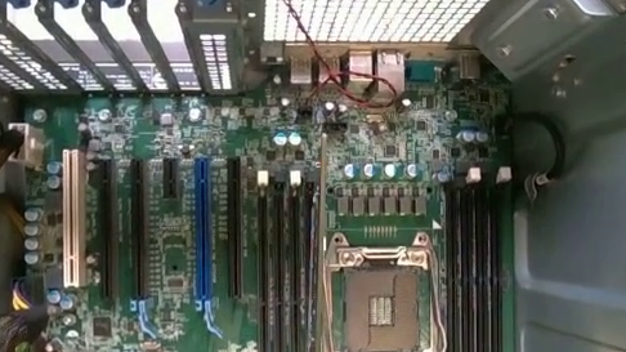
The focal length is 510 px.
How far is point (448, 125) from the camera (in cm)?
33.9
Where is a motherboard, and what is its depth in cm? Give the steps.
Location: (220, 243)
Endpoints: (25, 263), (512, 252)
Apparent size = √((512 − 25)² + (263 − 252)²) = 487 px
Physical size ≈ 31.6 cm
Depth = focal length × physical size / apparent size = 510 × 31.6 / 487 = 33.1 cm
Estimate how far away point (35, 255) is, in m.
0.317
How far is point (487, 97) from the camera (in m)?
0.340
